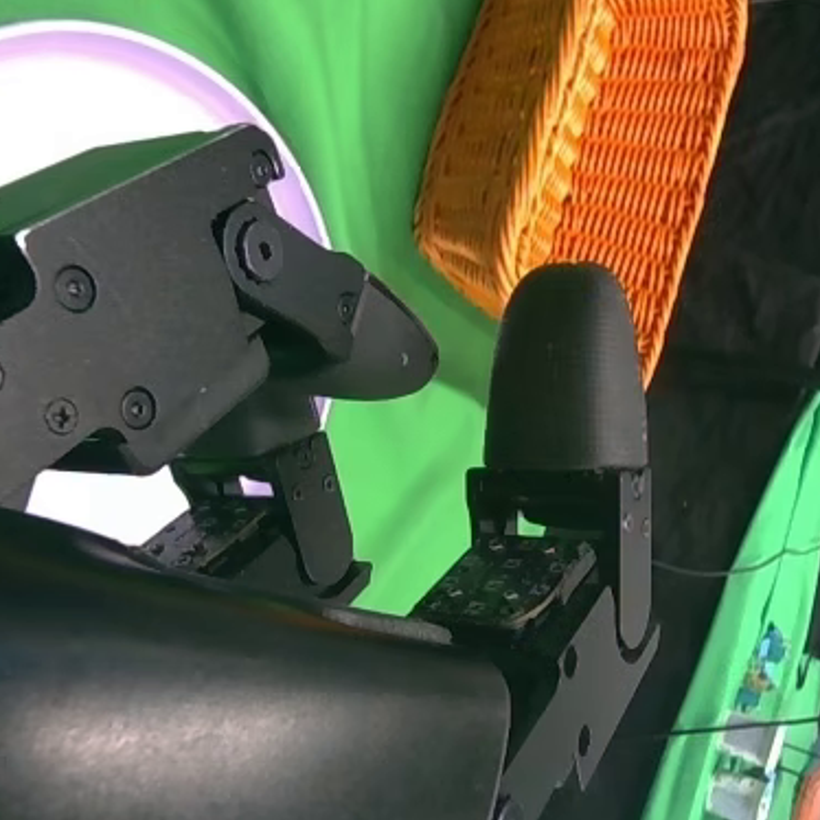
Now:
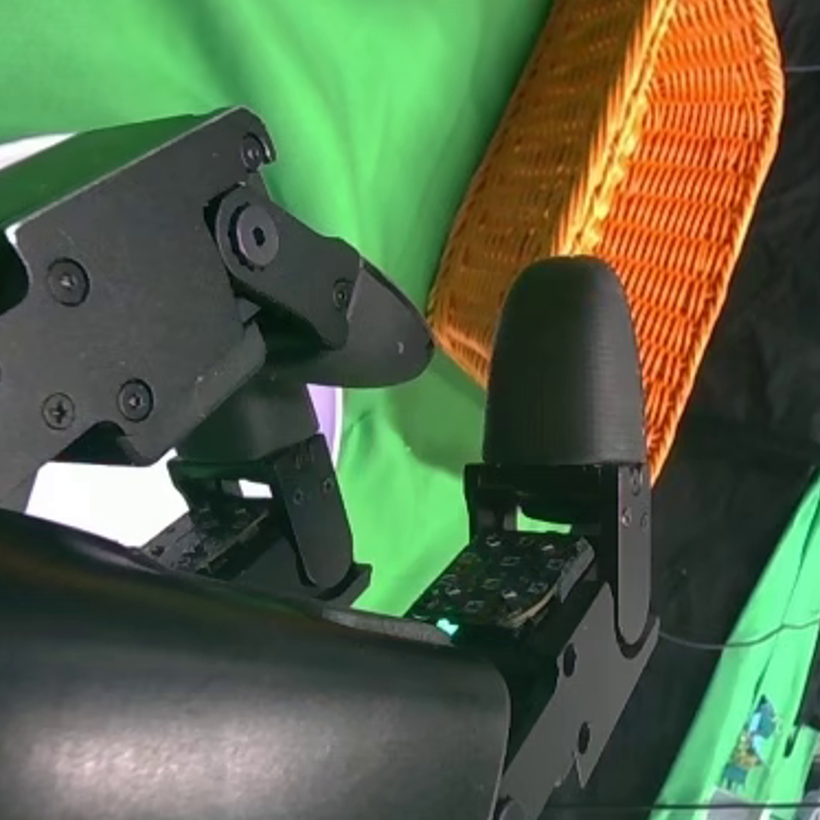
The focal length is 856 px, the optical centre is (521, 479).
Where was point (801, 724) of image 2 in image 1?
[811, 655]
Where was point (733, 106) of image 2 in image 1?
[698, 16]
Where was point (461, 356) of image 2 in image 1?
[450, 266]
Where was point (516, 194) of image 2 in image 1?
[491, 100]
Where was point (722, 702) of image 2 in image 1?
[730, 628]
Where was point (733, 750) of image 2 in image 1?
[745, 675]
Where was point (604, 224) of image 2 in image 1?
[579, 142]
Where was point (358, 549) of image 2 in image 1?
[364, 458]
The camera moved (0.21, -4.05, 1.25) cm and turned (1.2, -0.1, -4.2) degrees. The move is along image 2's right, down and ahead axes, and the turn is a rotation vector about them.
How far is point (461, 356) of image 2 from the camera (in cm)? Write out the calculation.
In image 1: (450, 266)
Lens distortion: small
Corrected for the turn = (450, 266) rotated by (-1.2, 0.1, 4.2) degrees = (467, 280)
Disparity in y = 280 − 356 = -76 px
Pixels from centre = 280 − 479 = -199 px
Depth = (focal length × move down − pixels from centre × move ahead) / disparity = (856 × (-4.05) − (-199) × 1.25) / (-76) = (-3466.8 − (-248.75)) / (-76) = -3218.05 / (-76) = 42.3 cm
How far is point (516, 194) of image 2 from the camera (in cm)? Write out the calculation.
In image 1: (491, 100)
Lens distortion: small
Corrected for the turn = (491, 100) rotated by (-1.2, 0.1, 4.2) degrees = (520, 120)
Disparity in y = 120 − 194 = -74 px
Pixels from centre = 120 − 479 = -359 px
Depth = (focal length × move down − pixels from centre × move ahead) / disparity = (856 × (-4.05) − (-359) × 1.25) / (-74) = (-3466.8 − (-448.75)) / (-74) = -3018.05 / (-74) = 40.8 cm
